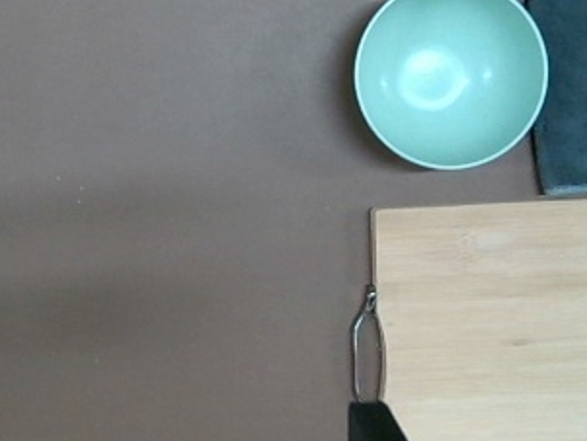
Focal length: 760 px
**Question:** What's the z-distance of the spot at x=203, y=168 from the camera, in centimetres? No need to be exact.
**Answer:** 58

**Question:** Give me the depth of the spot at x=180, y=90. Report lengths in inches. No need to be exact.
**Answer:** 22

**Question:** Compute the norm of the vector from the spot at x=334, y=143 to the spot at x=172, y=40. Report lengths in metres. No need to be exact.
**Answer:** 0.15

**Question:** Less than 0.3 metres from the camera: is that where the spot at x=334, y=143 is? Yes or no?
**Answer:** No

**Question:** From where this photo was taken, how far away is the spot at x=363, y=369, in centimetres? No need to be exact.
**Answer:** 61

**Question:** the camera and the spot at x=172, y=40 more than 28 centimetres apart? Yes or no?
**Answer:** Yes

